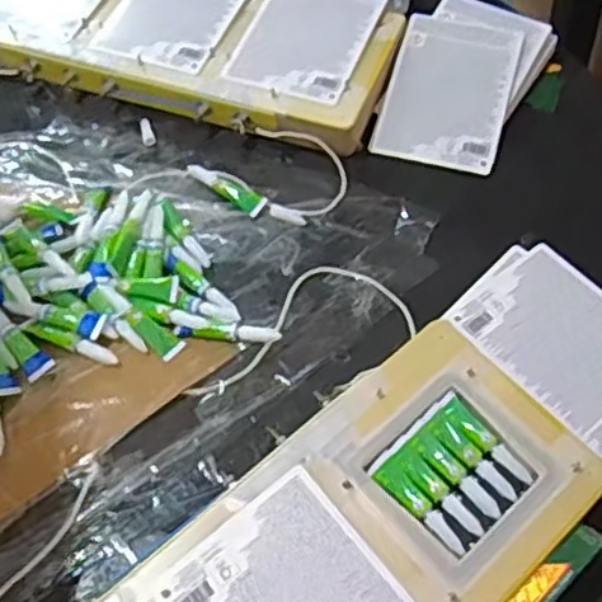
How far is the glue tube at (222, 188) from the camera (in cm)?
71.5
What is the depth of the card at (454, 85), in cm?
77.6
